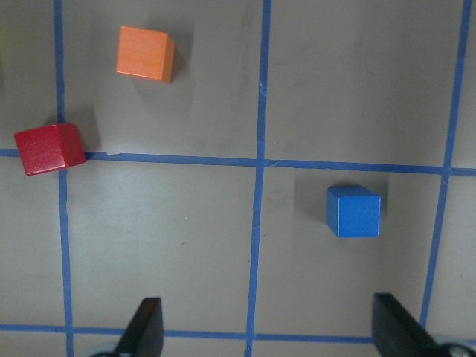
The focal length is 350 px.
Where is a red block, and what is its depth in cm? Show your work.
Location: (50, 148)
Edges: (45, 126), (55, 169)
Size in the image = √((55 − 45)² + (169 − 126)²) = 44 px
Real size ≈ 4.7 cm
Depth = focal length × real size / size in the image = 350 × 4.7 / 44 = 37.4 cm
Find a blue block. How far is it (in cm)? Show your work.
Location: (352, 206)
Edges: (326, 211), (379, 211)
Size in the image = 379 − 326 = 53 px
Real size ≈ 6.1 cm
Depth = focal length × real size / size in the image = 350 × 6.1 / 53 = 40.3 cm
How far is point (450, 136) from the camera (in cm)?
42.8
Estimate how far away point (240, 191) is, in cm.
43.6
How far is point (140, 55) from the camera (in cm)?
36.0
